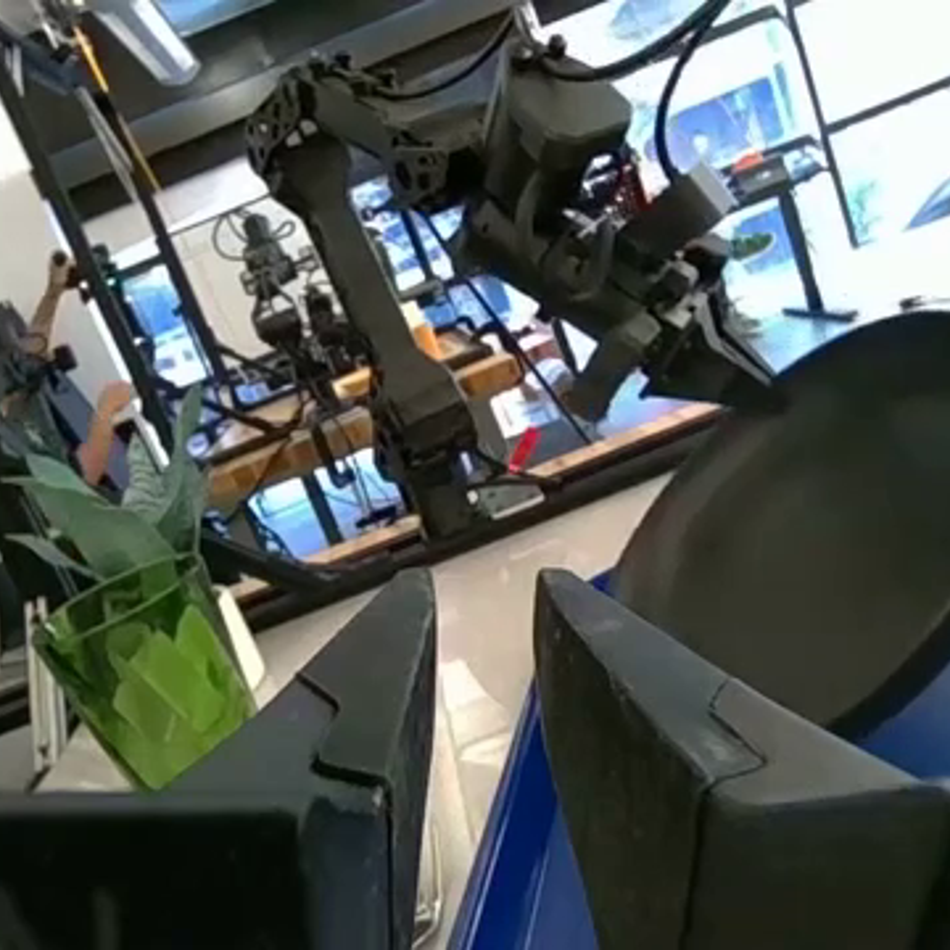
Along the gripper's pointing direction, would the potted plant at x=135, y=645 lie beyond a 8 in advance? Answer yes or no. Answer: yes
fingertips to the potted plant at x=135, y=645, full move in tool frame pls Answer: left: 15.5 cm, down: 17.4 cm and forward: 27.4 cm
